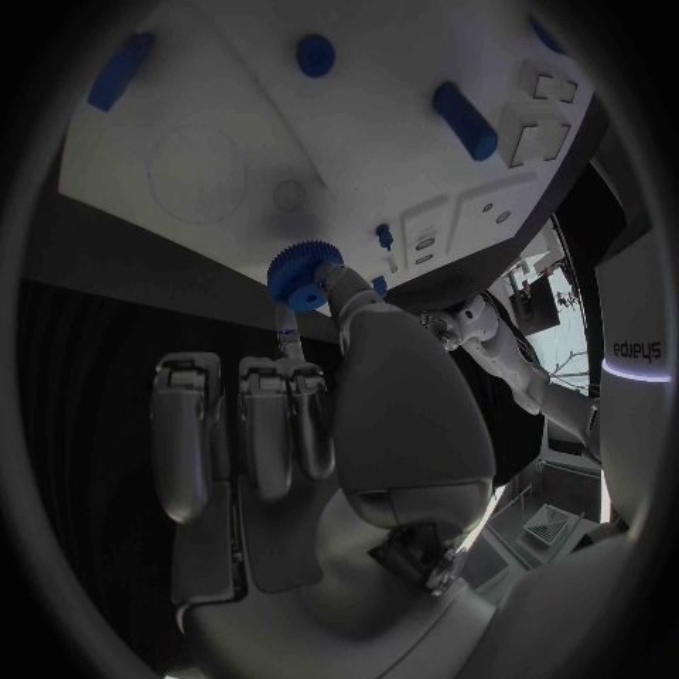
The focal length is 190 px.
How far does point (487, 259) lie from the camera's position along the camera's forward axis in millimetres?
316

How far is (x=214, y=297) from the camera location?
0.657 ft

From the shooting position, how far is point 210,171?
0.263 ft

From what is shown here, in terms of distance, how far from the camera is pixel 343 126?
7.4 centimetres

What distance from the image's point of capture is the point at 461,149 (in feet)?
0.33

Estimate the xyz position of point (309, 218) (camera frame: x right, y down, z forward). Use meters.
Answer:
(-0.022, -0.079, 0.143)

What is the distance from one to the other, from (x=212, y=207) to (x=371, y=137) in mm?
110

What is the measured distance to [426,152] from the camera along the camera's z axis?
0.340 ft

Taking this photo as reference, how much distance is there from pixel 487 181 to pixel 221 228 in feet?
0.81

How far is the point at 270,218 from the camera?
131 millimetres

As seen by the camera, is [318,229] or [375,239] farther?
[375,239]

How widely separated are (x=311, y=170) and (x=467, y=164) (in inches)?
5.25

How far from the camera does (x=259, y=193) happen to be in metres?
0.11

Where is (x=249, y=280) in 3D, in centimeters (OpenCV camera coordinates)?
(-9.6, -5.2, 19.7)

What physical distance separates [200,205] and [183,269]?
7.1cm

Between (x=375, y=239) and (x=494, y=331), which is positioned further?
(x=494, y=331)

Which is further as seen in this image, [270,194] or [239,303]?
[239,303]

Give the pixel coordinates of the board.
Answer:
(212, 143)
